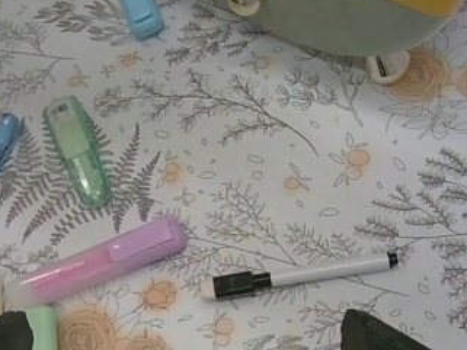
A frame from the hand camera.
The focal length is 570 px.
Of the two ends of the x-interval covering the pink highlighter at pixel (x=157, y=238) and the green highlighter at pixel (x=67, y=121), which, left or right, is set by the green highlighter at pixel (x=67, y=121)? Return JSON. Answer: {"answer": "left"}
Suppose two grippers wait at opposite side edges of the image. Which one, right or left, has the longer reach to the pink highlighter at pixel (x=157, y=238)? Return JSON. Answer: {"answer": "right"}
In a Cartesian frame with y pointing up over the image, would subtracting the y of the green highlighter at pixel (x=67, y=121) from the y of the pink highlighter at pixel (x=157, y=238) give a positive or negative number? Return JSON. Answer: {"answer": "negative"}
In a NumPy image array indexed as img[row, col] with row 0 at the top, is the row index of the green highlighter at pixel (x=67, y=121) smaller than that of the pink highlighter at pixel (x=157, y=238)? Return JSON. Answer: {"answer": "yes"}
